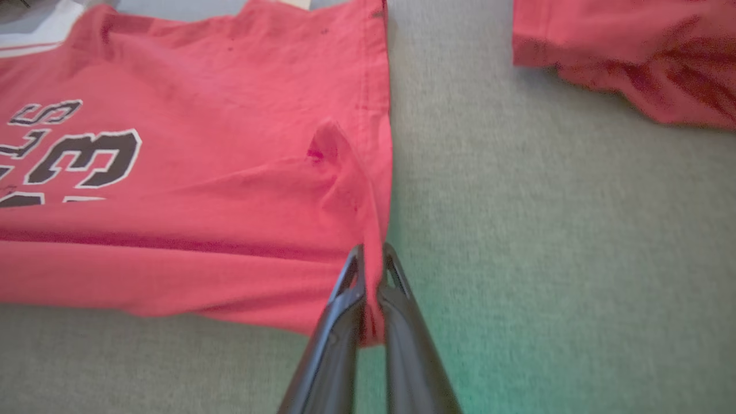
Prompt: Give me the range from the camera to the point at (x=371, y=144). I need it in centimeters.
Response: 15.2

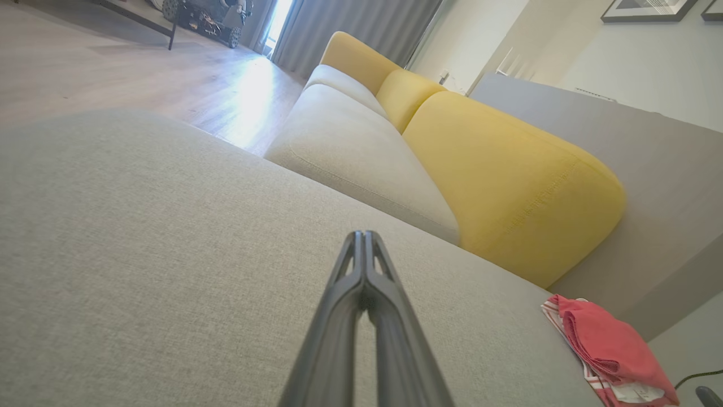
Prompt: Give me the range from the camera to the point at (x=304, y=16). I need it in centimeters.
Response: 308.4

